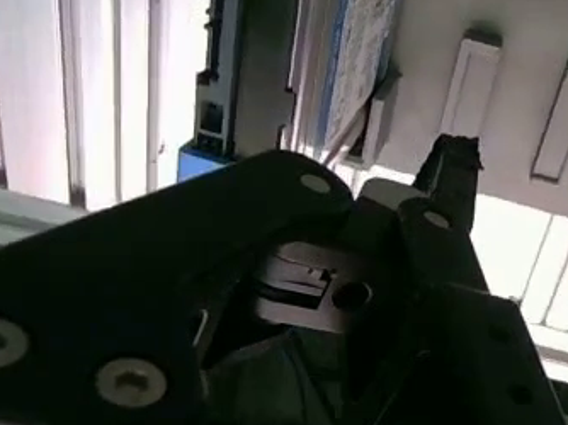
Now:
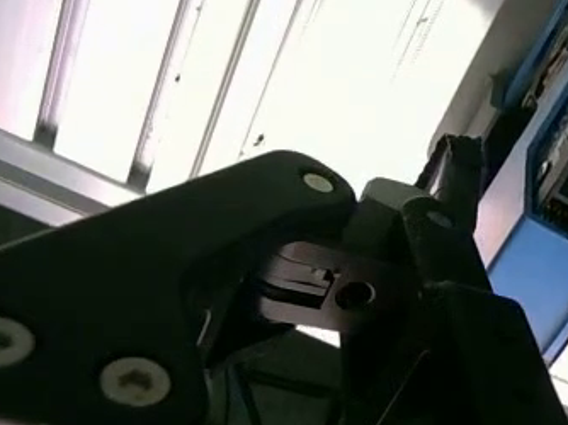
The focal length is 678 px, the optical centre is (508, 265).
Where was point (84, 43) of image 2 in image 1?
[4, 96]
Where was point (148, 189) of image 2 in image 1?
[88, 205]
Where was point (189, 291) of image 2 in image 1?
on the gripper
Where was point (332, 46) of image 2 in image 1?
[189, 55]
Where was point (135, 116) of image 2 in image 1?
[59, 147]
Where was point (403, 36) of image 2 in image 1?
hidden
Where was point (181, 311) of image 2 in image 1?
on the gripper
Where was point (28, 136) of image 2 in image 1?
out of view
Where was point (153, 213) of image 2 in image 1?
on the gripper
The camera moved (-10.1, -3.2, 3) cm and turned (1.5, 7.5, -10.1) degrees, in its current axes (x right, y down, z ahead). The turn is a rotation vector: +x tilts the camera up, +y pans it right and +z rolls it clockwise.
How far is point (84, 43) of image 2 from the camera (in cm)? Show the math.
In image 1: (4, 96)
Lens distortion: too large to triangulate
Depth ≈ 26.6 cm
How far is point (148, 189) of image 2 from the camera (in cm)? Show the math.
In image 1: (88, 205)
Lens distortion: too large to triangulate
Depth ≈ 29.7 cm
